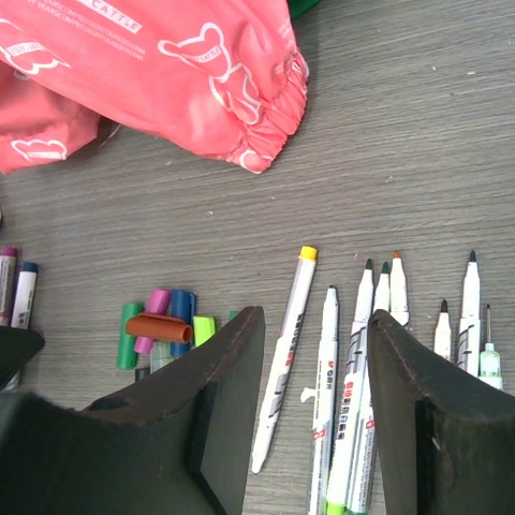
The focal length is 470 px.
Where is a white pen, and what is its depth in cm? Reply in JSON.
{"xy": [288, 340], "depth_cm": 25.8}
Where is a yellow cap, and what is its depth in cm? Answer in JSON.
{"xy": [309, 252], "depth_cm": 26.5}
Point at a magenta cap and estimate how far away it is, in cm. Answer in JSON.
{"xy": [158, 303], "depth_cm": 28.9}
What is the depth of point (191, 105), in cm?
22.9
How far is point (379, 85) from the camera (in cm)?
27.9
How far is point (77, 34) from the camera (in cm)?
18.1
